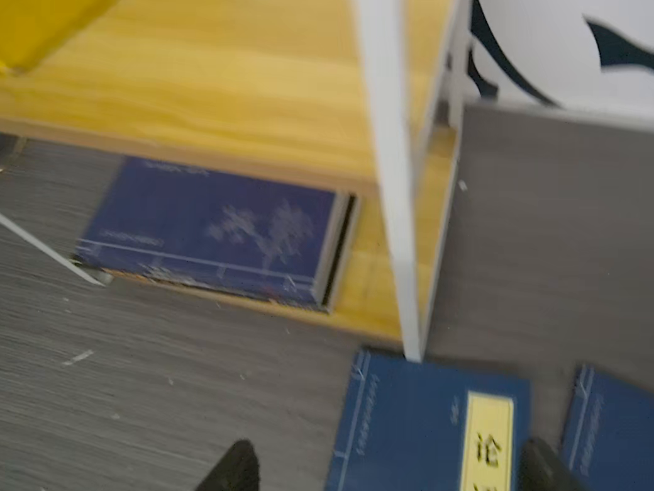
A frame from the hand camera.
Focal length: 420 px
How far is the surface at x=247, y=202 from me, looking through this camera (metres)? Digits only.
0.336
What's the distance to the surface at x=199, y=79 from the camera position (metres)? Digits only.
0.200
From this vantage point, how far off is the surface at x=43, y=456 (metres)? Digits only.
0.352
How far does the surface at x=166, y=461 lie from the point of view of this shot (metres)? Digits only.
0.333
